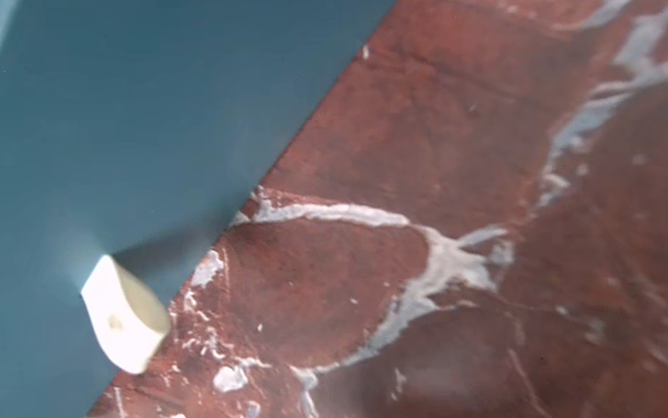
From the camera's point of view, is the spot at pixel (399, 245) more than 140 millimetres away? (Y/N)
N.
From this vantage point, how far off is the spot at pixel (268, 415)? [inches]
5.0 inches.
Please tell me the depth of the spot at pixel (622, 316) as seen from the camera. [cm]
8.7 centimetres.
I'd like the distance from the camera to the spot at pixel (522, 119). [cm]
9.6 centimetres.
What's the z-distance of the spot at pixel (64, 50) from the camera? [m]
0.067 metres.
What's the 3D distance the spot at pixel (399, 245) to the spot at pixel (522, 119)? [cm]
3.5 centimetres.
